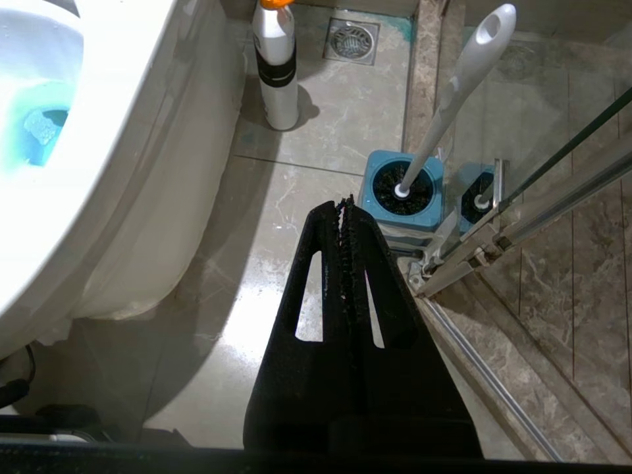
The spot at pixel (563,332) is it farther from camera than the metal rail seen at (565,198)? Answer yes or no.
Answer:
Yes.
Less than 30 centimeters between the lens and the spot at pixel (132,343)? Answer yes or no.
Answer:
No.
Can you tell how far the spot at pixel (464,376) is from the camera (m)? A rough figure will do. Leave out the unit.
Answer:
0.62
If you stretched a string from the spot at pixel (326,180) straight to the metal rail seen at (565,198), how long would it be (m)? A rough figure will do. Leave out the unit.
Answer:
0.48
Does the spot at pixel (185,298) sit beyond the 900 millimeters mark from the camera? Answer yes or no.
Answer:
No.
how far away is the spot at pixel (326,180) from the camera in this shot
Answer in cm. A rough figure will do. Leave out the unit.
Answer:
74
